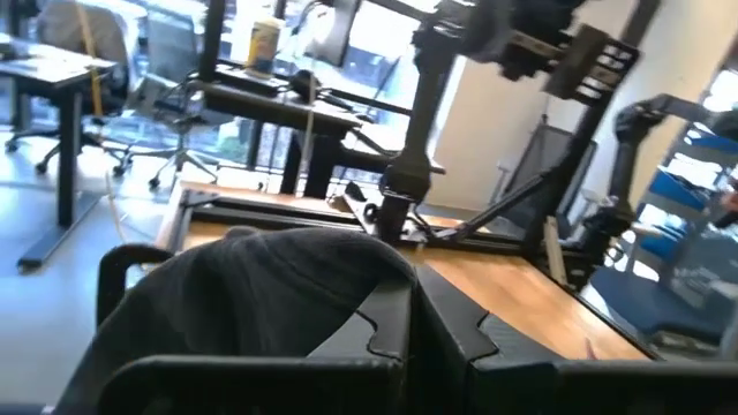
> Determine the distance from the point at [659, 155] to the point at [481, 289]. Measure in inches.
~137.5 inches
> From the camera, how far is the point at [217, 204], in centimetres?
~64.0 centimetres
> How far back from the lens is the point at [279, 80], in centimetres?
~131.9 centimetres
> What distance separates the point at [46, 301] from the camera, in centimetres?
~145.2 centimetres
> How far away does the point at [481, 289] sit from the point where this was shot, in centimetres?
~66.9 centimetres
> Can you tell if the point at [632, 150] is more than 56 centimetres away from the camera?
yes
